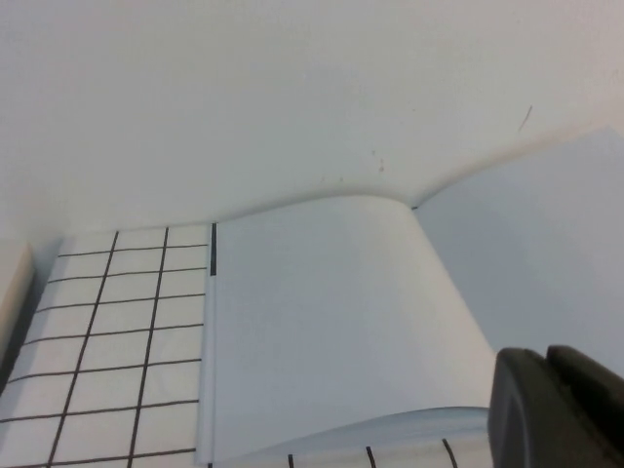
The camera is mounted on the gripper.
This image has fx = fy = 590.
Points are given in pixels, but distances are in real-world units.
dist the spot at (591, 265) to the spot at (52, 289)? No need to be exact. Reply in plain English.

Somewhere around 18 in.

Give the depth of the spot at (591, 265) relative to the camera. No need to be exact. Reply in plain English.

Depth: 20 in.

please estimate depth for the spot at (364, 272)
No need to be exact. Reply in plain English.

20 in, roughly.

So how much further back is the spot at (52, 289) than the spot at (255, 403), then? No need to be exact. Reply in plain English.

Estimated 5 in.

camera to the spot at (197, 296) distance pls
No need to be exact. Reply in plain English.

That's 20 in.

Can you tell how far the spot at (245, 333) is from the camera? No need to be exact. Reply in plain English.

18 in from the camera.

